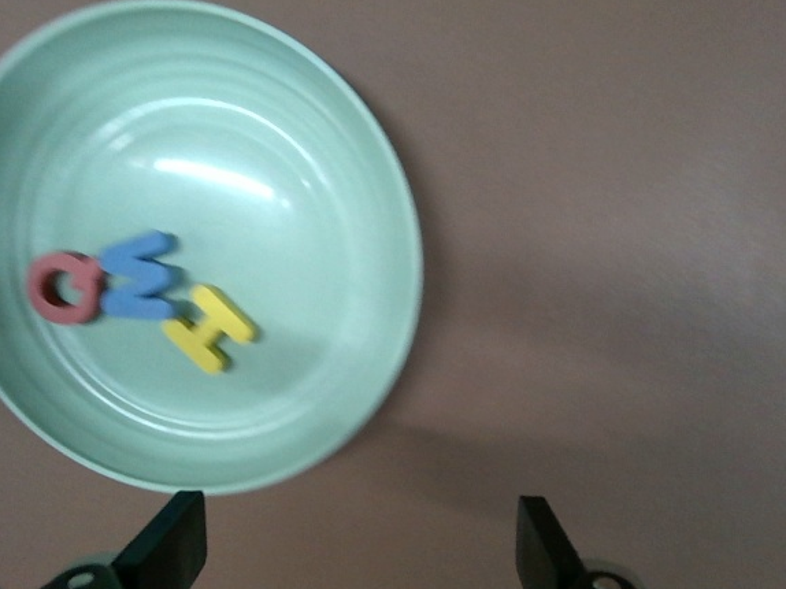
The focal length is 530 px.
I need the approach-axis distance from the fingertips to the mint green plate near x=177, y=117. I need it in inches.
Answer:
2.9 in
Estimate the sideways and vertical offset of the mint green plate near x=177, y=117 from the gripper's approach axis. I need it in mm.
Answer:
left: 83 mm, up: 143 mm
